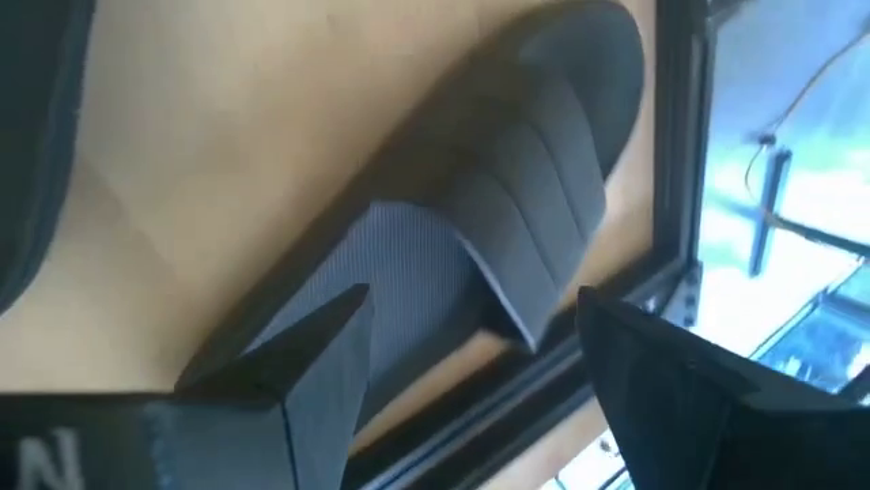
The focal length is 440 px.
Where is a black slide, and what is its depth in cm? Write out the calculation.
Location: (442, 257)
Opposite edges: (367, 166), (545, 329)
Apparent span = sqrt((545 - 367)^2 + (329 - 166)^2) = 241 px
Real span: about 10.2 cm
Depth = focal length * real span / apparent span = 440 * 10.2 / 241 = 18.6 cm
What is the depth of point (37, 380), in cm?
14.6
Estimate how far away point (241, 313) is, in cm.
17.1
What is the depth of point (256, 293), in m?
0.171
